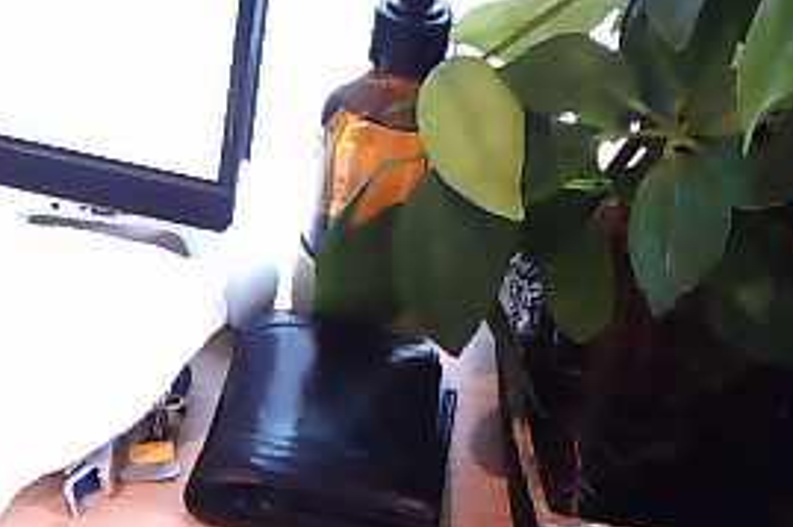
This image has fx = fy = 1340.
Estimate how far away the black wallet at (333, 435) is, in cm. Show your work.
Actual span: about 8.8 cm
Opposite edges: (218, 411), (446, 460)
Span in pixels = sqrt((446 - 218)^2 + (460 - 411)^2) = 233 px
Distance = focal length * actual span / span in pixels = 1340 * 8.8 / 233 = 50.6 cm
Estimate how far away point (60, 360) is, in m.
0.50
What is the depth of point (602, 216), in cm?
42.8
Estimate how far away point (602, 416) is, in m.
0.52
